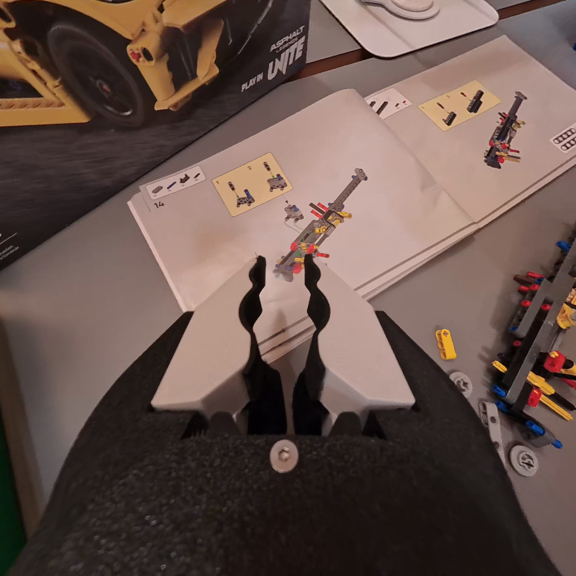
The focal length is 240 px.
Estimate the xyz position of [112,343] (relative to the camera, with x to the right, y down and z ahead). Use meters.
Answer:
(-0.134, 0.043, 0.184)

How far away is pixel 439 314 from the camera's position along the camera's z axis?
20.6cm

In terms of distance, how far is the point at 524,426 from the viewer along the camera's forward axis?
0.172 m

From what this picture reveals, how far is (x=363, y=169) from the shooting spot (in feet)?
0.773

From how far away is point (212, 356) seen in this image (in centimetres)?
7.6

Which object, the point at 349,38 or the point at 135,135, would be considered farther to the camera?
the point at 349,38

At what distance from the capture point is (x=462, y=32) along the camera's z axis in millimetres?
325

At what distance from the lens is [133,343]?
185 millimetres

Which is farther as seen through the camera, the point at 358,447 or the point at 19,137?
the point at 19,137

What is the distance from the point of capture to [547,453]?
0.583ft

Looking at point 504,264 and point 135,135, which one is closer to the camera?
point 135,135

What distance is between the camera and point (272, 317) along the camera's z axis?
0.638ft

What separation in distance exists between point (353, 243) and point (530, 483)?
0.708 feet

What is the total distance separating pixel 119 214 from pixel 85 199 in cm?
2.5

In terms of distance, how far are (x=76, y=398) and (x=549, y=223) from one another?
0.441 meters

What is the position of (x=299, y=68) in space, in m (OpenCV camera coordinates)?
(0.013, -0.254, 0.280)

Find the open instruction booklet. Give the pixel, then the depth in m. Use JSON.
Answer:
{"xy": [358, 149], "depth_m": 0.239}

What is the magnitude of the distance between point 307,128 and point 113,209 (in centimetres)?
19.9
